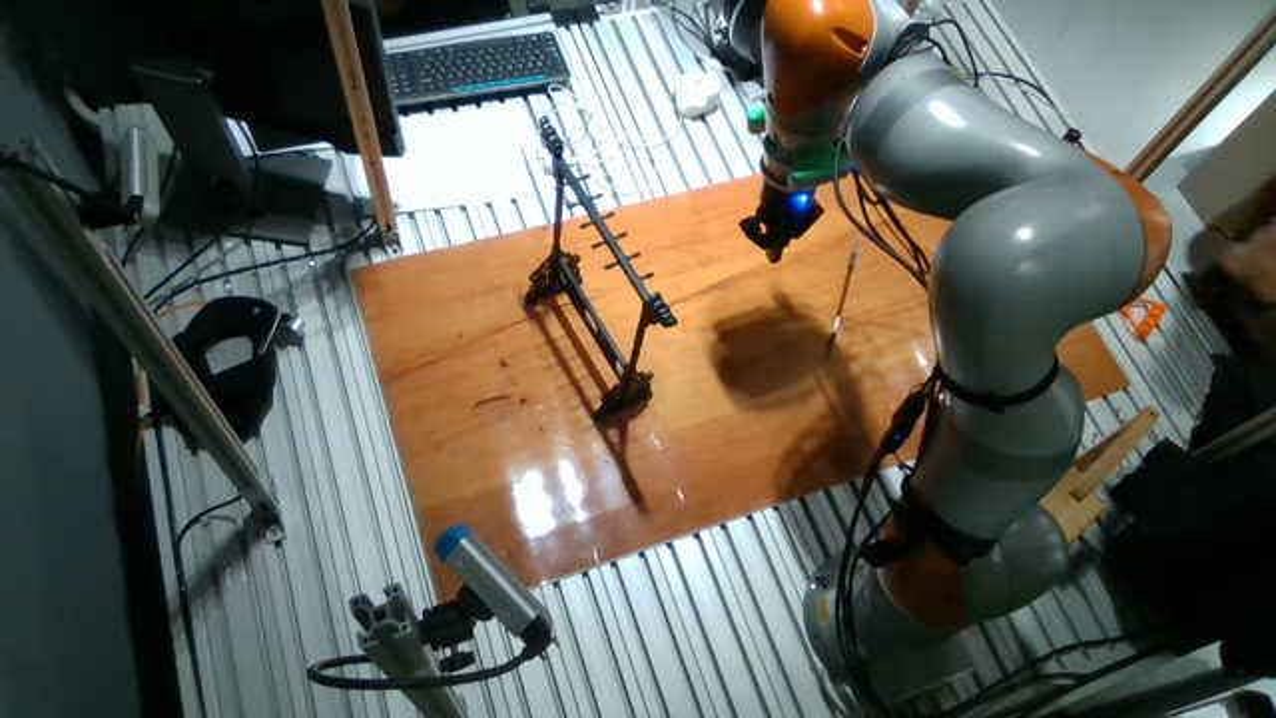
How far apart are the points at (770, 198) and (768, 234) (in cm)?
9.3
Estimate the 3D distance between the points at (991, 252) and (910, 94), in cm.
21.7
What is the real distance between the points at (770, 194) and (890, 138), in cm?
34.2
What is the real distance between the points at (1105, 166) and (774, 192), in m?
0.464
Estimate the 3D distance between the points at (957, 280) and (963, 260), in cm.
1.7
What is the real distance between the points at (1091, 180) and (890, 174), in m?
0.184
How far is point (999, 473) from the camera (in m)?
0.878
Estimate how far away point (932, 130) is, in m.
0.862
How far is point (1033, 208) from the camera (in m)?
0.761
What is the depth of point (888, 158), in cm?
89.0
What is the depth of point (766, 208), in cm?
124.2
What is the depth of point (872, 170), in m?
0.926
